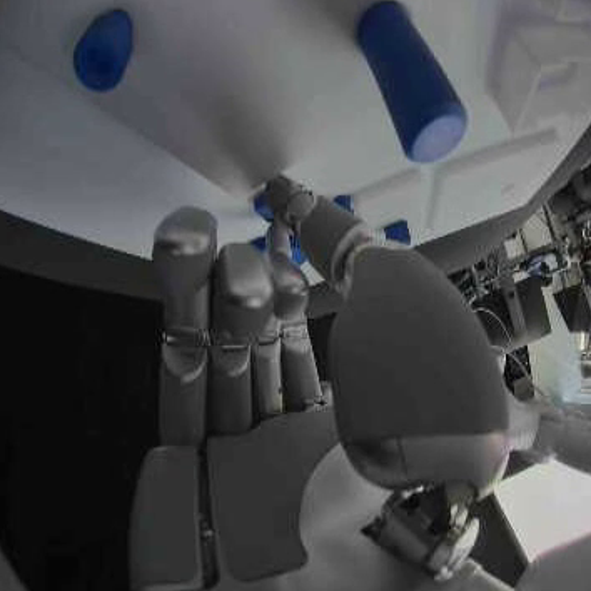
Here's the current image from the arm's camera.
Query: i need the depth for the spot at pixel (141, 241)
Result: 14.0 centimetres.
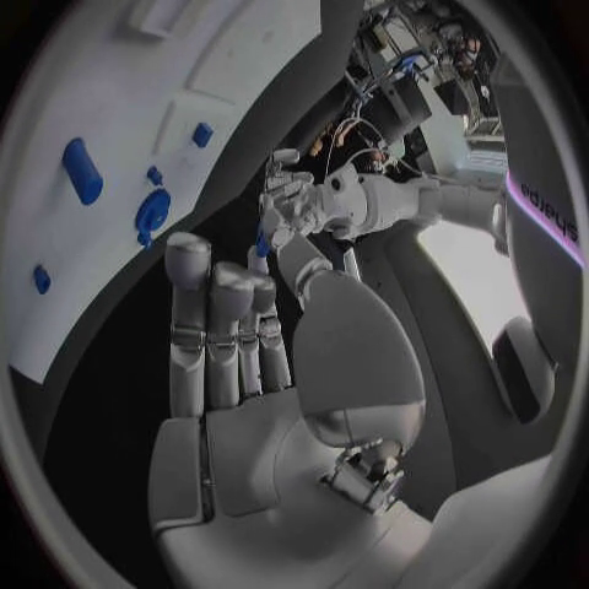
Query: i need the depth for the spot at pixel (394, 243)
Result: 192.2 centimetres.
